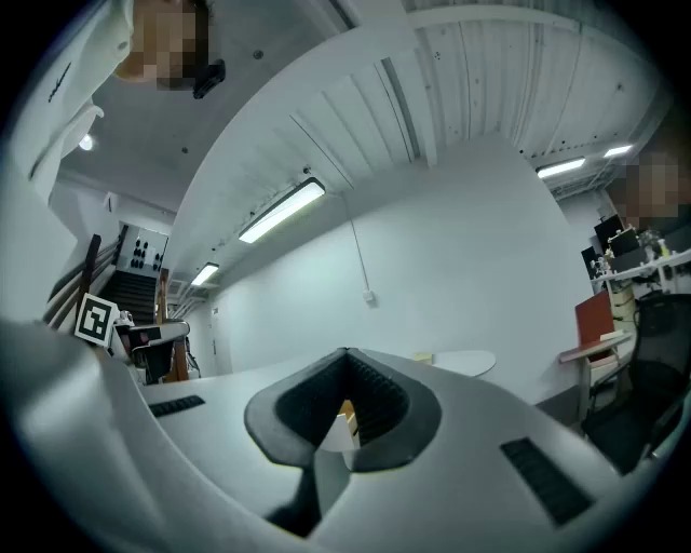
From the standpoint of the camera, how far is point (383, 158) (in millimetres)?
1506

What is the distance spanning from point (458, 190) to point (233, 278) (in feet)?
12.948

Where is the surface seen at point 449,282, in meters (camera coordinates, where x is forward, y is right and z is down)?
(1.189, 0.804, 0.090)

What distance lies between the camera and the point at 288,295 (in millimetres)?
2041

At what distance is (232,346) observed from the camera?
264.1 cm

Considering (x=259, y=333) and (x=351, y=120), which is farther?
(x=259, y=333)

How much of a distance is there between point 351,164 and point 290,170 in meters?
0.629

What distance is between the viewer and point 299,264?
2.047 metres

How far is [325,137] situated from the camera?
120.9cm

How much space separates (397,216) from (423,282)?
2.228 ft

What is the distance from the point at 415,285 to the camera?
4.338 feet

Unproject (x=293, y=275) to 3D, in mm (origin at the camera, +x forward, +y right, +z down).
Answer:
(2069, -734, 61)

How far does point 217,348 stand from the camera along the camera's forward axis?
3.017 meters

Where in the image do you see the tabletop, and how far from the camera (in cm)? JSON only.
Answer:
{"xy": [464, 363], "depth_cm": 74.6}

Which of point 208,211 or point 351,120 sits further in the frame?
point 208,211

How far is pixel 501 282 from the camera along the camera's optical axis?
98.3 centimetres

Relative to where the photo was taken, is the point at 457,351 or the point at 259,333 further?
the point at 259,333

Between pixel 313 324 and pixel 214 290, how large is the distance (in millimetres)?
3575
